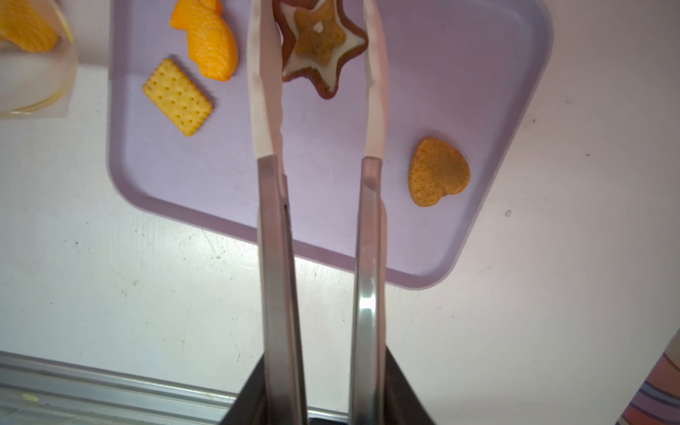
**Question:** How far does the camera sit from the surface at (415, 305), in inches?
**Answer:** 9.6 in

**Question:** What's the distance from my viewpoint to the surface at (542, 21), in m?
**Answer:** 0.175 m

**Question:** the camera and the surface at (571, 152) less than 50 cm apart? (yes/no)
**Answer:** yes

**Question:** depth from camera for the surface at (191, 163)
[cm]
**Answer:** 21.1 cm

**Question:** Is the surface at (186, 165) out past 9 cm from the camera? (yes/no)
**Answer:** yes

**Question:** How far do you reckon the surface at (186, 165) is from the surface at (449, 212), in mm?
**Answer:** 240 mm

